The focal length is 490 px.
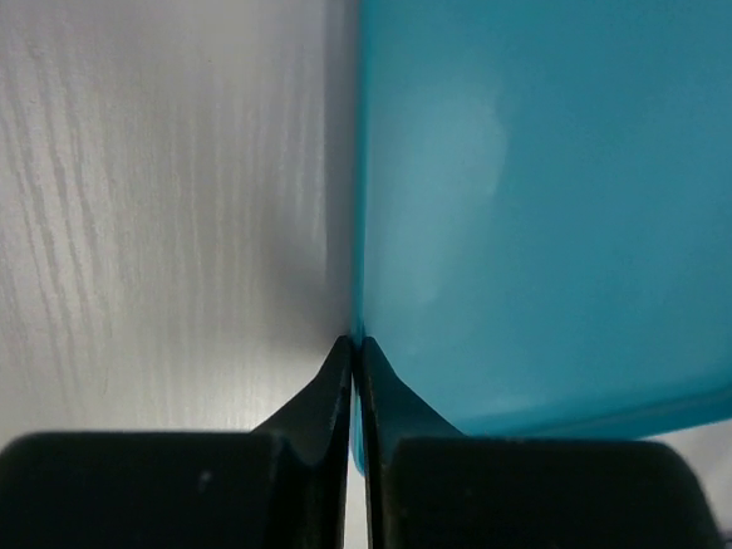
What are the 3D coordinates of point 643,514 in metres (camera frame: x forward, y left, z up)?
(0.031, -0.018, -0.016)

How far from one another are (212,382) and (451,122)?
9.8 centimetres

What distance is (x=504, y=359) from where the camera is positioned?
6.69 inches

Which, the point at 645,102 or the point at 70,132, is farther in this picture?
the point at 645,102

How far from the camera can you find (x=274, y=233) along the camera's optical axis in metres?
0.126

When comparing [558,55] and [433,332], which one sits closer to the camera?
[558,55]

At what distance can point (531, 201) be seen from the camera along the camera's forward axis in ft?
0.463

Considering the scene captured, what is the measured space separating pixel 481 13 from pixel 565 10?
22mm

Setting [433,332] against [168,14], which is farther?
[433,332]

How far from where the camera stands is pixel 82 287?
120 millimetres

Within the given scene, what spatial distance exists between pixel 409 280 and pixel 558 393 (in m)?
0.086

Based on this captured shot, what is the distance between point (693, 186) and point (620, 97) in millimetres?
45

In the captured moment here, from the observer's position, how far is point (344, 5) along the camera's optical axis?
0.344 feet

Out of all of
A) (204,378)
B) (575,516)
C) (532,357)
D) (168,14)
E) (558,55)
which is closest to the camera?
(575,516)

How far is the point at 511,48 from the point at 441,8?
2.1 centimetres

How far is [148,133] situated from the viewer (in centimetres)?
10.8

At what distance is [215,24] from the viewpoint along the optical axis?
10.1 centimetres

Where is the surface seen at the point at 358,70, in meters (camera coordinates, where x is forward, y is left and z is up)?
(0.112, 0.002, 0.046)

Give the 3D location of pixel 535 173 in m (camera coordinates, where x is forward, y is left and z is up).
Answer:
(0.137, -0.047, 0.028)

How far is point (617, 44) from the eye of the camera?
0.409ft

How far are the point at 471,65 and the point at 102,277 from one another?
0.338ft

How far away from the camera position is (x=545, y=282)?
0.157 meters

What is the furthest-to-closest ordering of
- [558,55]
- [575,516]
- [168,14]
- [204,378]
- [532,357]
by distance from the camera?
[532,357]
[204,378]
[558,55]
[168,14]
[575,516]
